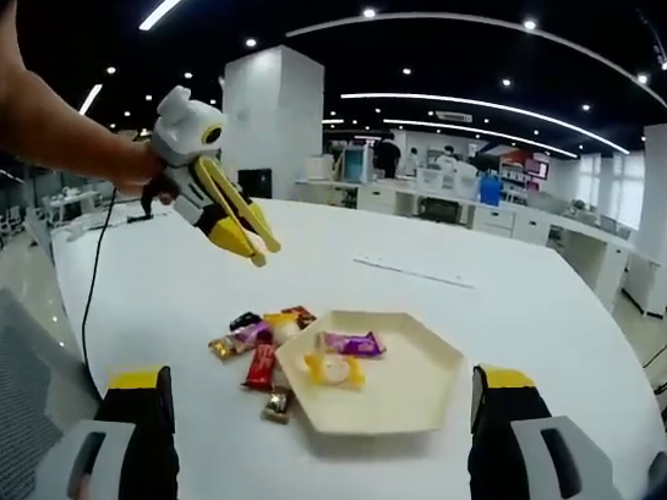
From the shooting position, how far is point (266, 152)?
2840mm

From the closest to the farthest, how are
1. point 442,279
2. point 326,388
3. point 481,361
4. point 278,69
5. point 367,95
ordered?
1. point 326,388
2. point 481,361
3. point 442,279
4. point 278,69
5. point 367,95

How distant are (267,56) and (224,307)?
333.7 cm

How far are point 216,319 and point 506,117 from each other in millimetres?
6739

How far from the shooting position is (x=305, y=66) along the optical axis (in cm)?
285.6

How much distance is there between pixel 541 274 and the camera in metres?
0.59

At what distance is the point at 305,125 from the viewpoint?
3153mm

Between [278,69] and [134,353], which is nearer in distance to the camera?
[134,353]

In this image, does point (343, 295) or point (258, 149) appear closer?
point (343, 295)

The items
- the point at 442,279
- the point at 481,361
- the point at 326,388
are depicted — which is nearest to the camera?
the point at 326,388

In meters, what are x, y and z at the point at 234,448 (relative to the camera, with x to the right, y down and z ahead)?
(-0.089, 0.183, 0.173)

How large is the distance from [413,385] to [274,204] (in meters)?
1.22

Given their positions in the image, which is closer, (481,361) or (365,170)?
(481,361)

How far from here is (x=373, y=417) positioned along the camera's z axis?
218mm

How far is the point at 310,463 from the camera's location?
0.555 feet

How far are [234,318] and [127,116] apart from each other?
657.9 centimetres

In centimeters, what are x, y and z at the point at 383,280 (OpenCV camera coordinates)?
(10.7, 6.5, 54.2)

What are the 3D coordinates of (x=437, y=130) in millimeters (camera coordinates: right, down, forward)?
(2565, -2938, 5496)

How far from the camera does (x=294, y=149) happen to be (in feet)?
10.06

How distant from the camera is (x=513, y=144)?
15.934 ft

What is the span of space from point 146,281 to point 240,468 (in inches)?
18.28

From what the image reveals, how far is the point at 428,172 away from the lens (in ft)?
7.53

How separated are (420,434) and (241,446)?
0.568 ft
